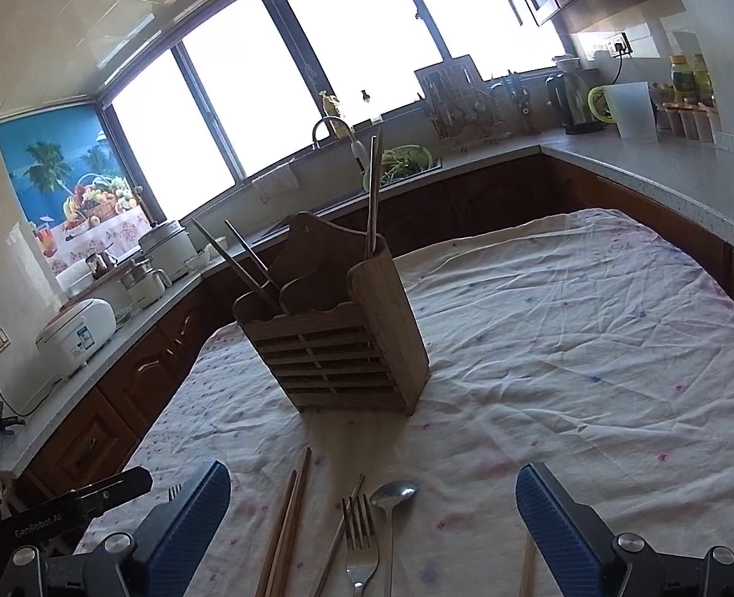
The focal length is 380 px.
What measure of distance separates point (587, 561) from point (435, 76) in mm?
1689

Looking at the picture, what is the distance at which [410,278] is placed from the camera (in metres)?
0.574

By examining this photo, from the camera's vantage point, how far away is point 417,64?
5.468 feet

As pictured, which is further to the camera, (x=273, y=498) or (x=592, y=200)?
(x=592, y=200)

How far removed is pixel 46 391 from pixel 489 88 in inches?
87.87

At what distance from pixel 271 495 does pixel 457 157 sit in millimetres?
1357

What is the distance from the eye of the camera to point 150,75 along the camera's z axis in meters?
1.850

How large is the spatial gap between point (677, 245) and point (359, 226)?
1.056 m

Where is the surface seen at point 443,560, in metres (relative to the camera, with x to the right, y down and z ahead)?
(0.047, 0.156, 0.185)

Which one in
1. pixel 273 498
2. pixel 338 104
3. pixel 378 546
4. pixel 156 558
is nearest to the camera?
pixel 156 558

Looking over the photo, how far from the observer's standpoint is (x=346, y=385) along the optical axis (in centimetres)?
33.8

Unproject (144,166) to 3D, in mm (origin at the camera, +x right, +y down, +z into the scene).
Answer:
(-1480, -947, 2137)

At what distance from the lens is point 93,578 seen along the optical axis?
4.6cm

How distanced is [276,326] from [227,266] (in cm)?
128.3

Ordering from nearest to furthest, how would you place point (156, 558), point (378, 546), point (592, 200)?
point (156, 558) < point (378, 546) < point (592, 200)

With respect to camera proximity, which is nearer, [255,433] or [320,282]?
[320,282]

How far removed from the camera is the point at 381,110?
1.792 meters

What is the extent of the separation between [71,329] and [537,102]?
6.710 ft

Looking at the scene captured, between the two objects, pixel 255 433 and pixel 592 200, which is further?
pixel 592 200

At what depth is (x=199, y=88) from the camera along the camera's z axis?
1.881m

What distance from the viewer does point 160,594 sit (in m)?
0.057

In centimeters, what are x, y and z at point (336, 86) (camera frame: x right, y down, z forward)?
(-16.1, -112.8, 177.8)

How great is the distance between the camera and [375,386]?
328 millimetres
